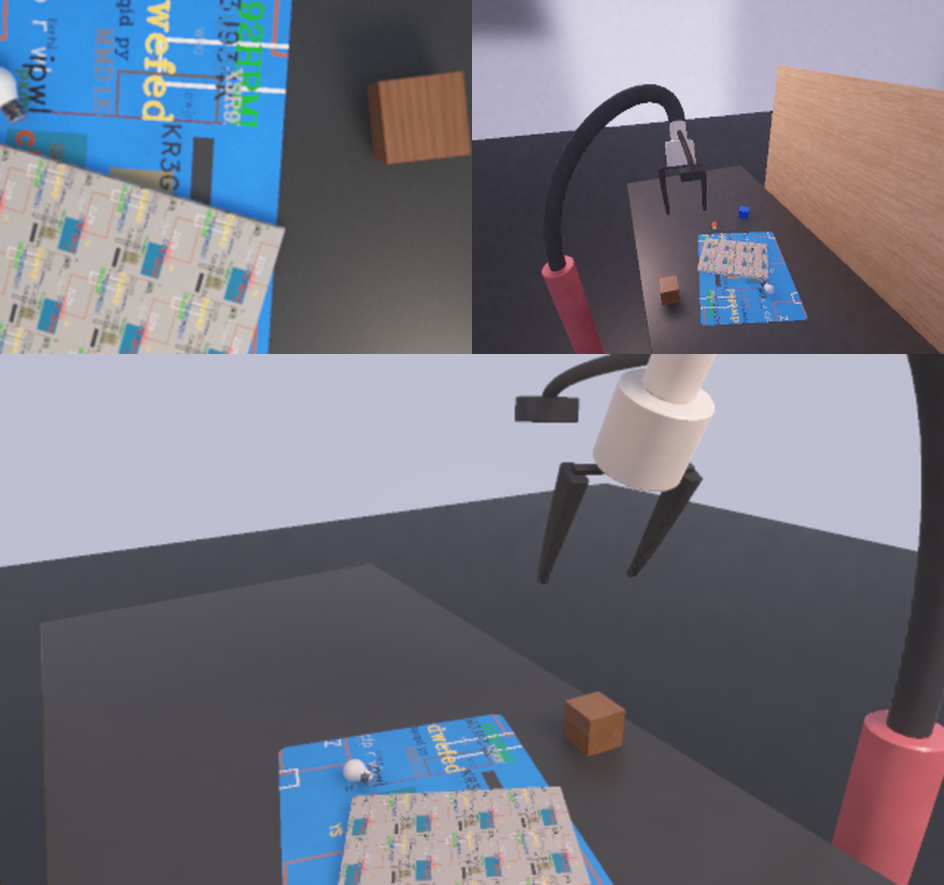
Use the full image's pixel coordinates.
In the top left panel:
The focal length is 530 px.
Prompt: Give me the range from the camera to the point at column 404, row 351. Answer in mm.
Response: 374

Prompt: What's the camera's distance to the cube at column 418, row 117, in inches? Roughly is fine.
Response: 12

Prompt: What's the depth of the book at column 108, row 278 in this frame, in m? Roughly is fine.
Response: 0.38

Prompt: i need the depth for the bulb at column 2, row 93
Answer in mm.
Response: 364

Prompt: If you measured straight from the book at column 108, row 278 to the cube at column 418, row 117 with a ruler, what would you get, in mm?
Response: 238

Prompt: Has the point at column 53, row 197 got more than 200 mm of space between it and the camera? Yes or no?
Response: yes

